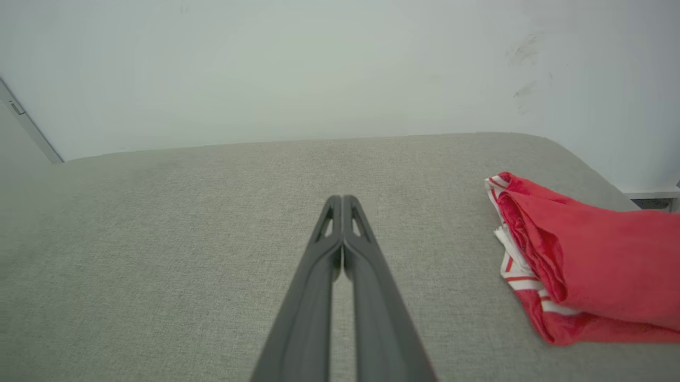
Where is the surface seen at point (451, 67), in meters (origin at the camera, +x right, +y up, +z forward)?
(0.256, 0.272, 0.580)

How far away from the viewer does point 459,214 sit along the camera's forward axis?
0.294 metres

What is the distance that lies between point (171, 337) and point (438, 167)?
1.196ft

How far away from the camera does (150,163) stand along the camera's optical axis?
1.626 ft

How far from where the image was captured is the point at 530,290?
20.6cm

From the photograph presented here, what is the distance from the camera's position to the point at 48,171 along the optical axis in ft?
1.764

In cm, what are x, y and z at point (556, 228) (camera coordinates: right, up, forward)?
(19.2, -3.6, 22.1)

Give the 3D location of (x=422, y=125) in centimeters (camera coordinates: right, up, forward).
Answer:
(21.5, 15.9, 66.2)

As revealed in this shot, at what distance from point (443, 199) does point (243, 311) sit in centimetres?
24.8

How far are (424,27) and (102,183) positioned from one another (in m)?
0.688

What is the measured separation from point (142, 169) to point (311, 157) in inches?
12.45

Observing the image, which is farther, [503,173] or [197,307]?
[503,173]

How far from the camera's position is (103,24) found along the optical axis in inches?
23.42

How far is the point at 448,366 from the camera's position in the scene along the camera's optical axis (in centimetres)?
18.3

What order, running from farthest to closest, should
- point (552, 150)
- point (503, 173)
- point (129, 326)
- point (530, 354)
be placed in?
point (552, 150) > point (503, 173) > point (129, 326) > point (530, 354)

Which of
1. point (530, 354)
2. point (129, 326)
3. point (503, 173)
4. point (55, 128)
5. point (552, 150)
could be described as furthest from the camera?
point (55, 128)

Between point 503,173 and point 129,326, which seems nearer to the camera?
point 129,326

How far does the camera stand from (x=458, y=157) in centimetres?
40.1

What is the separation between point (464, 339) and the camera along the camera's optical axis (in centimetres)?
19.4

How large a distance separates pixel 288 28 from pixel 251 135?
0.290 m

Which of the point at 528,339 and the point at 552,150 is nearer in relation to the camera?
the point at 528,339

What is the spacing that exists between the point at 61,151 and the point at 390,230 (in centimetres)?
116.1

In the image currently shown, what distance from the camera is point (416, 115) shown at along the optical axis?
0.649 meters
